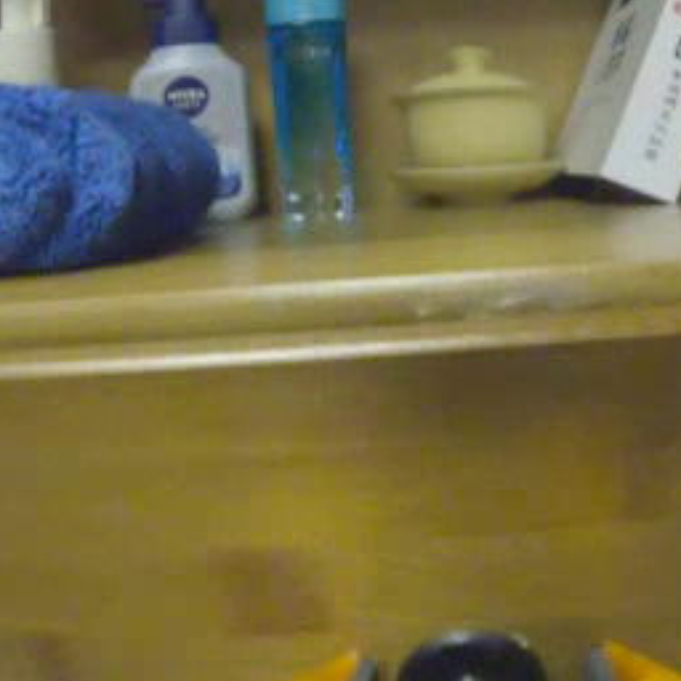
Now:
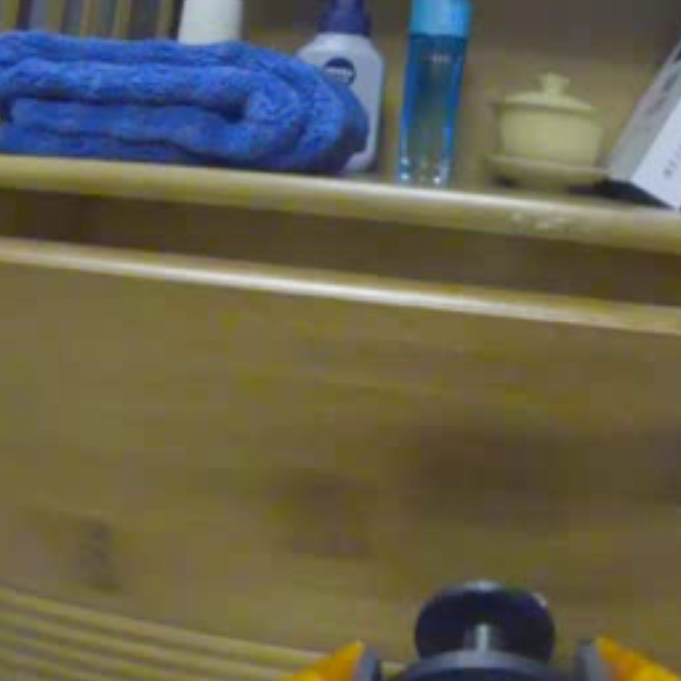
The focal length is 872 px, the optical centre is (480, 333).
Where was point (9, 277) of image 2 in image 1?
moved
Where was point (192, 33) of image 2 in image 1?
out of view
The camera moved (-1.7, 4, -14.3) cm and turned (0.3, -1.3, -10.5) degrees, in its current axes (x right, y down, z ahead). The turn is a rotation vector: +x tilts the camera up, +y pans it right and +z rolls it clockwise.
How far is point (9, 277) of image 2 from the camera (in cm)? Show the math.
In image 1: it moved, so can't triangulate
Estimated depth ≈ 15.2 cm
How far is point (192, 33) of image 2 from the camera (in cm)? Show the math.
In image 1: out of view, so can't triangulate
Estimated depth ≈ 54.1 cm
